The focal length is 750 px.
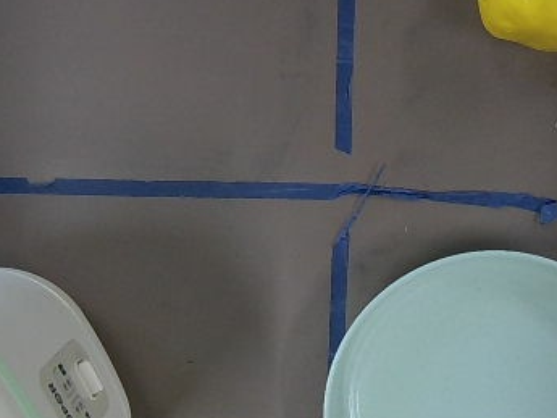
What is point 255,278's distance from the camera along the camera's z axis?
46.1 cm

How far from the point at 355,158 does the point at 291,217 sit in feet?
0.173

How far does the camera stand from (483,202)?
1.479 ft

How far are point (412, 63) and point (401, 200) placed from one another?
0.082 meters

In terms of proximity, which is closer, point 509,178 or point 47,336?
point 47,336

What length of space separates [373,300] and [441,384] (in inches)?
2.89

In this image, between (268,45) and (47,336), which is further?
(268,45)

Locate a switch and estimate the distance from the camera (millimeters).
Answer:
(87, 378), 390 millimeters

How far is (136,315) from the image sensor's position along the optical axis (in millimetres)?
466

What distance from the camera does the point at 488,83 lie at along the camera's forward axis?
0.442m

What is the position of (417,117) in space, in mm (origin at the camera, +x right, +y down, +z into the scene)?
(83, -55, 446)

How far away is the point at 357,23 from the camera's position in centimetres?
44.0

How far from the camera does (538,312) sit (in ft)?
1.469

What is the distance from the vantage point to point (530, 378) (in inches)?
17.96

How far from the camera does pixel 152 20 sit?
1.457 ft

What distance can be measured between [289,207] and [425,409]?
0.152 meters

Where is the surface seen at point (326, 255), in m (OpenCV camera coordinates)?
(0.030, 0.029, 0.458)
